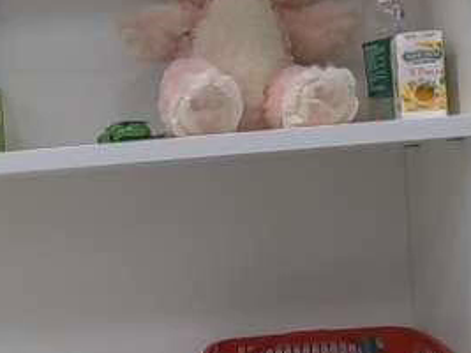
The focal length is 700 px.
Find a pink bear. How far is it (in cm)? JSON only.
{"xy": [247, 32], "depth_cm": 69.4}
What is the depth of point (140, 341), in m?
0.83
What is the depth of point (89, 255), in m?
0.82
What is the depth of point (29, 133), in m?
0.82
